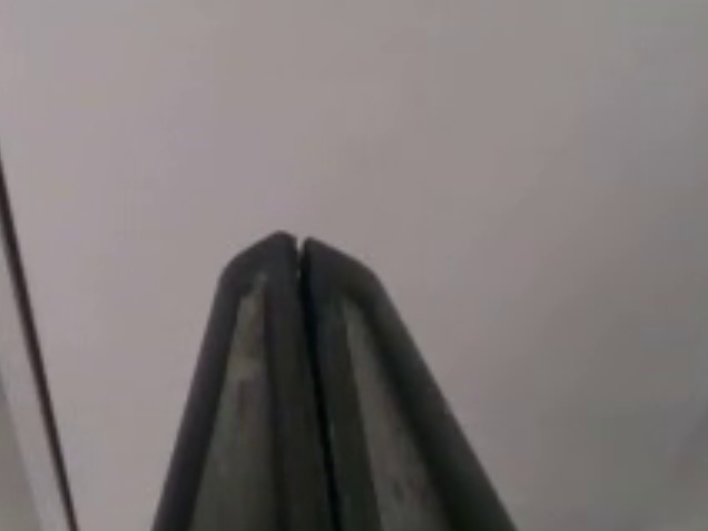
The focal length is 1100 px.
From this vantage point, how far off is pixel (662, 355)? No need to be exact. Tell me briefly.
That's 316 millimetres.
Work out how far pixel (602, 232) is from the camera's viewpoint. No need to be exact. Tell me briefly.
Close to 266 millimetres.
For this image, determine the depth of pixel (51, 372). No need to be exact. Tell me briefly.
251 millimetres.
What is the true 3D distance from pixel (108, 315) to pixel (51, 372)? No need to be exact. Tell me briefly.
Around 24 millimetres, point to point.
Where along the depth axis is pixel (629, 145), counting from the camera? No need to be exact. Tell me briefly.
The depth is 245 millimetres.
